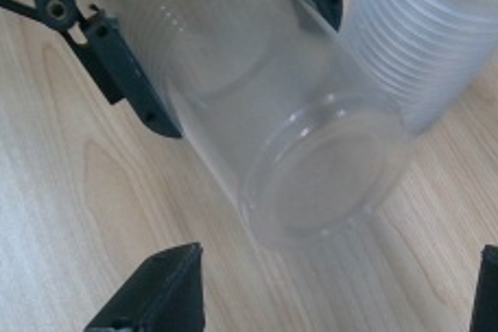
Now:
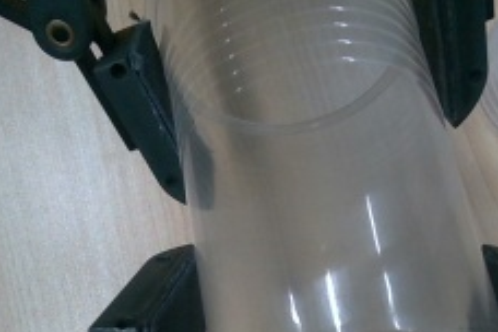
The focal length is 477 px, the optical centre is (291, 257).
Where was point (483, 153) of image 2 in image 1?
hidden
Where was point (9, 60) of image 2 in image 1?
out of view
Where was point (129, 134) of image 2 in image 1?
moved
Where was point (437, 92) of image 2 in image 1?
moved
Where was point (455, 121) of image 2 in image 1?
moved
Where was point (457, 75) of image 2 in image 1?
moved
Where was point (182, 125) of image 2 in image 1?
moved
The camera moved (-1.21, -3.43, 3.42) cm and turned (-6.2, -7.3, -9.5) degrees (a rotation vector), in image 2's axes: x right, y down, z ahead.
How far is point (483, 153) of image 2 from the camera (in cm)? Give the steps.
In image 1: hidden, so can't triangulate
Depth: about 21.0 cm
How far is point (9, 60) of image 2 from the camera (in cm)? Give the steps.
In image 1: out of view, so can't triangulate
Depth: about 19.4 cm
